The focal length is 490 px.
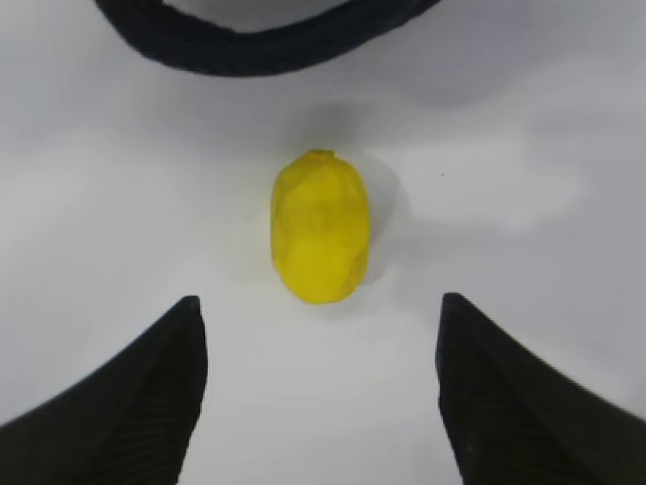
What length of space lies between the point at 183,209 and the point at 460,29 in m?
0.168

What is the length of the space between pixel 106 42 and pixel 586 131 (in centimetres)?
25.0

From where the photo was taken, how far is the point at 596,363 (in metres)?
0.280

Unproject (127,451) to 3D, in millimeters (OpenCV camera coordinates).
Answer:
(-29, 33, 73)

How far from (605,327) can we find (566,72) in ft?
0.469

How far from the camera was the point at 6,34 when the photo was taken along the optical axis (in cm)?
22.4

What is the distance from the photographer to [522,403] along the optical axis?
0.075 m

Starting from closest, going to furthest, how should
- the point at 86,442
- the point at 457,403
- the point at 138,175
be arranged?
1. the point at 86,442
2. the point at 457,403
3. the point at 138,175

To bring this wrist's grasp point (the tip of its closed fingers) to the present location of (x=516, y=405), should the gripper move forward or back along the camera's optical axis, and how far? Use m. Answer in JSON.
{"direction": "back", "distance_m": 0.044}

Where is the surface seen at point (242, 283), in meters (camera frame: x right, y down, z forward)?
(-0.041, 0.029, 0.246)

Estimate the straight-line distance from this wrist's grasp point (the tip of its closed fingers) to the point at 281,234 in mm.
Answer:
93

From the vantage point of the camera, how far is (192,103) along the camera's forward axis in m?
0.238

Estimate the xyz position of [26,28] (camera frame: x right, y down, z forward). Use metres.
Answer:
(-0.135, -0.088, 0.225)

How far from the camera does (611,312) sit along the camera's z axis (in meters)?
0.281

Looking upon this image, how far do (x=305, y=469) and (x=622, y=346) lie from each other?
18.9 centimetres

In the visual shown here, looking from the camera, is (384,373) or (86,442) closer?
(86,442)

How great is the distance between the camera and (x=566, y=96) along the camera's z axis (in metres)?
0.270

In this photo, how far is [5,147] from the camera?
8.93 inches

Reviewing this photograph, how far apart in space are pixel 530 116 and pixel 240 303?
0.182m

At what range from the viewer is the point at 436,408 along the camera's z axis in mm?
266

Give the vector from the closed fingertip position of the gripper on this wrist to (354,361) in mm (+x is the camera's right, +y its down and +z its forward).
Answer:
(16, 46, 136)

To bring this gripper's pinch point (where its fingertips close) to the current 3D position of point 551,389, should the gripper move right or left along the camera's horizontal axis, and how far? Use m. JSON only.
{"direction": "right", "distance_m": 0.037}

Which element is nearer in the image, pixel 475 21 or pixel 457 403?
pixel 457 403

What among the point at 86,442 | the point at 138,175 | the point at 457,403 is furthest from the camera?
the point at 138,175

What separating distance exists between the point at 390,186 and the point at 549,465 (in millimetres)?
197

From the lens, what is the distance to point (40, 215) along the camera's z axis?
23.0cm

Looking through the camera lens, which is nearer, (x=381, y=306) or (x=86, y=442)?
(x=86, y=442)
